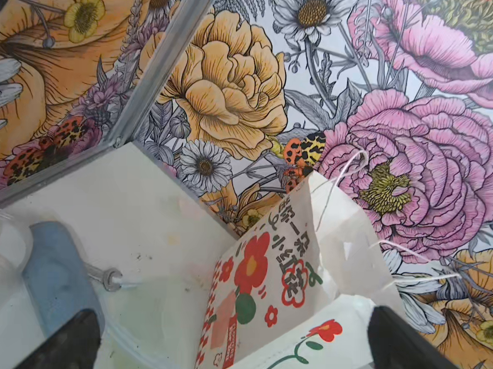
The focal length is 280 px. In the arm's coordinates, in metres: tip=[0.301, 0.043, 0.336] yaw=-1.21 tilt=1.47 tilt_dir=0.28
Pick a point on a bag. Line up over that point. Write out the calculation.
Bag: at (301, 353)
Going straight down, the gripper lands: below the picture
Error right in the picture ≈ 0.230 m
Error up in the picture ≈ 0.111 m
Picture right, in the arm's axes = (cos(yaw), sin(yaw)) = (cos(-1.21), sin(-1.21)) = (0.353, -0.936)
Picture up, in the arm's axes = (-sin(yaw), cos(yaw)) = (0.936, 0.353)
Move = error right * picture right + error up * picture up = 0.230 * (0.353, -0.936) + 0.111 * (0.936, 0.353) = (0.185, -0.176) m
New position = tip + move = (0.301, 0.043) + (0.185, -0.176) = (0.486, -0.133) m
Distance to move = sqrt(0.185^2 + (-0.176)^2) = 0.255 m
Already lined up (within 0.02 m)? 0.255 >= 0.02, so no
